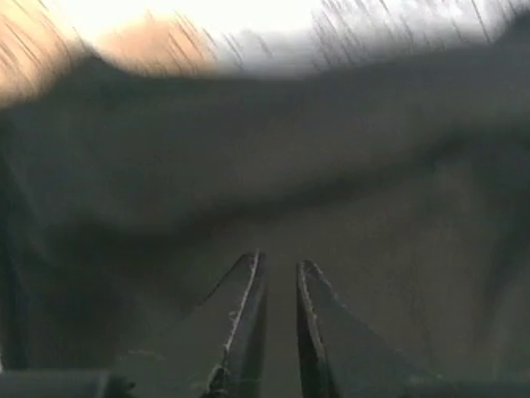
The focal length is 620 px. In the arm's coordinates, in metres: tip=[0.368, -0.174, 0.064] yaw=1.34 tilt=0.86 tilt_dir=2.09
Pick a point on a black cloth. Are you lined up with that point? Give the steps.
Black cloth: pixel (401, 171)
Going straight down, the gripper lands at: (188, 224)
Offset right in the image ~ 0.082 m
Offset up in the image ~ 0.003 m
Image right, in the arm's axes = (cos(yaw), sin(yaw)) = (cos(1.34), sin(1.34)) = (0.229, 0.973)
Image up, in the arm's axes = (-sin(yaw), cos(yaw)) = (-0.973, 0.229)
Move = offset right * image right + offset up * image up = 0.082 * (0.229, 0.973) + 0.003 * (-0.973, 0.229) = (0.016, 0.080) m
New position = tip + move = (0.368, -0.174) + (0.016, 0.080) = (0.384, -0.094) m
Distance to move = sqrt(0.016**2 + 0.080**2) = 0.082 m
Lined up (within 0.02 m)? 0.082 >= 0.02, so no
